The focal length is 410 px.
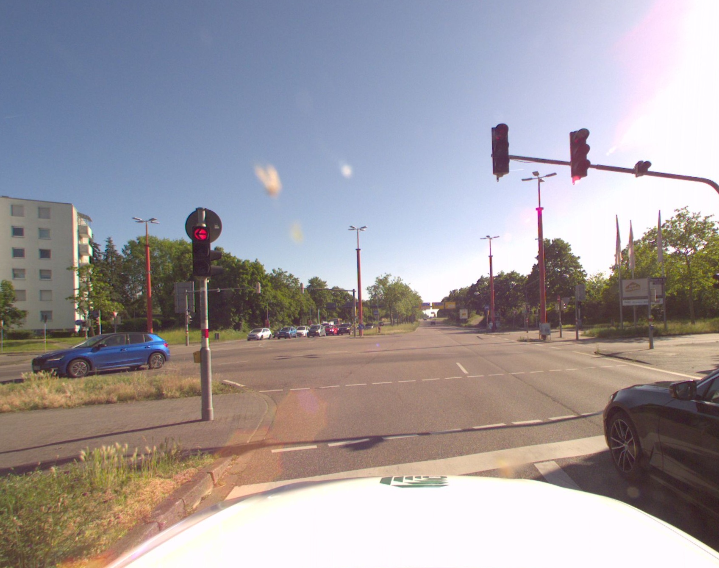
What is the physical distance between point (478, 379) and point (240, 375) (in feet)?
24.2

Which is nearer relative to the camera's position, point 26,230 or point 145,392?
point 145,392

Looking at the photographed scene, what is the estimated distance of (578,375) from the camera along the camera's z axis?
10679mm

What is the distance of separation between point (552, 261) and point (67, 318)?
71.4m

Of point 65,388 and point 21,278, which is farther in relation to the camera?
point 21,278

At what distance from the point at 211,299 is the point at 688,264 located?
60385 millimetres

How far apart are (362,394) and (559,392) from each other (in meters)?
4.26

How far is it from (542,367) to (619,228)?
2665 cm

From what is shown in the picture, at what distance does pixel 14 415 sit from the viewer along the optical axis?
8.56 metres

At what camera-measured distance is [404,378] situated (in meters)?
11.2

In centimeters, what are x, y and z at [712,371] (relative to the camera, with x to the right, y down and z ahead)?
(259, 62, 267)

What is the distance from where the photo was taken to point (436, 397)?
27.0ft

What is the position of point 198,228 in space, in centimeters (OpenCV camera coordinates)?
(-255, -85, 717)

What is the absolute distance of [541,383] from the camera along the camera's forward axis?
31.2 feet

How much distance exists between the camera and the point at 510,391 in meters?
8.54

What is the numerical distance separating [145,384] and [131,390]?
0.41 metres

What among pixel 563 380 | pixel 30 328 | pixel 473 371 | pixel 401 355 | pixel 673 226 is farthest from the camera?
pixel 30 328

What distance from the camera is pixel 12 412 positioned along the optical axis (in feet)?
29.3

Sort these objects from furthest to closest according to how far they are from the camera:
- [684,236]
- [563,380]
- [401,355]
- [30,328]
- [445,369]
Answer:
[30,328]
[684,236]
[401,355]
[445,369]
[563,380]

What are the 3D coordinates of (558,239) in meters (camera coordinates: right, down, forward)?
(32.65, -7.07, 64.35)

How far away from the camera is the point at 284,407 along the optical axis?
785cm

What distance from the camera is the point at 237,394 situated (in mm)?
9453
